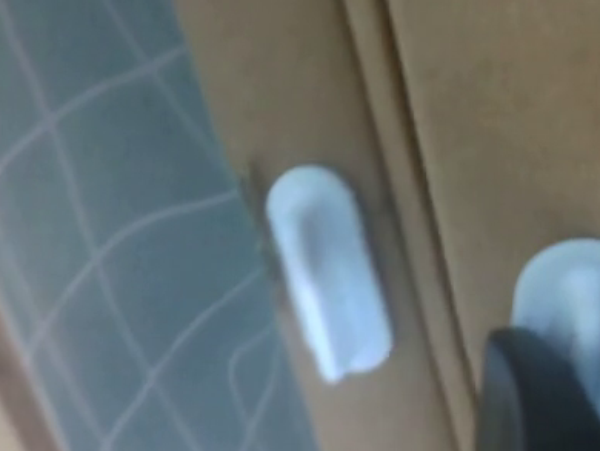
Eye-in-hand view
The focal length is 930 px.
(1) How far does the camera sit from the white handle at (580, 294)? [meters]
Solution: 0.113 m
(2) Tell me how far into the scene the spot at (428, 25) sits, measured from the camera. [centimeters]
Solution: 11.0 cm
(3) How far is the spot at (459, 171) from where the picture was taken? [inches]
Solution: 4.6 in
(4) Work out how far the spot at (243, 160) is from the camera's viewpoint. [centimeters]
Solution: 15.7 cm
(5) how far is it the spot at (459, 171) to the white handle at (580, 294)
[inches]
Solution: 0.8 in
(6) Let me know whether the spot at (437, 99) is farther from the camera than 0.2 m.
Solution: nope
